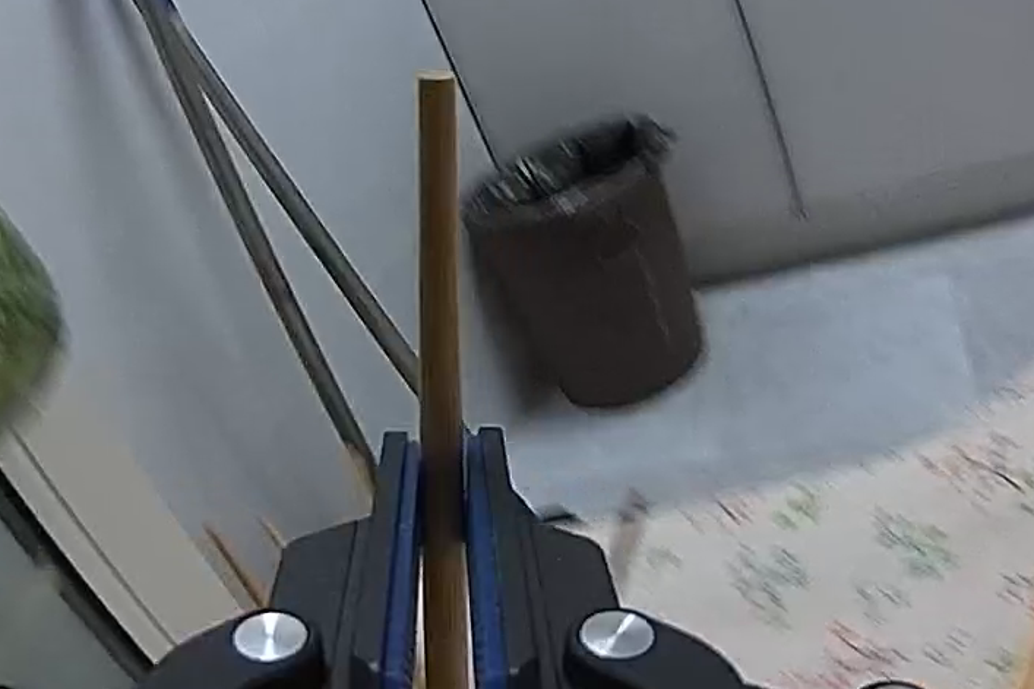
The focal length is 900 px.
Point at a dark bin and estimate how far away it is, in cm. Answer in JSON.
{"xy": [576, 233], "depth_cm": 100.4}
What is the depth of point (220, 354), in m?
0.734
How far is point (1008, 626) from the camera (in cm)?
34.2
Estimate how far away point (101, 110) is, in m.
0.674
